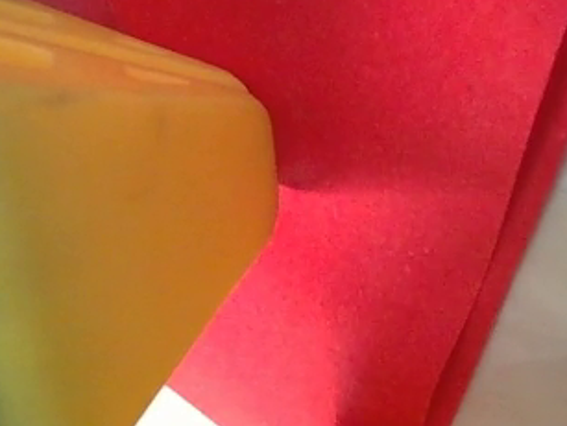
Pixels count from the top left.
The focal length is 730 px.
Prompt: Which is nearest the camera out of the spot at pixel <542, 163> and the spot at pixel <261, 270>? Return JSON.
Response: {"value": "spot at pixel <542, 163>"}

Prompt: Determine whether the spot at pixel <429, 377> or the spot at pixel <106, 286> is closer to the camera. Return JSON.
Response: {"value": "spot at pixel <106, 286>"}

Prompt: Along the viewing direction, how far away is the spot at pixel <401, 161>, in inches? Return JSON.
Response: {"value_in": 3}

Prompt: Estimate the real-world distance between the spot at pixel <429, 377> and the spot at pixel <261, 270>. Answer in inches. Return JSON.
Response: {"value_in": 1}

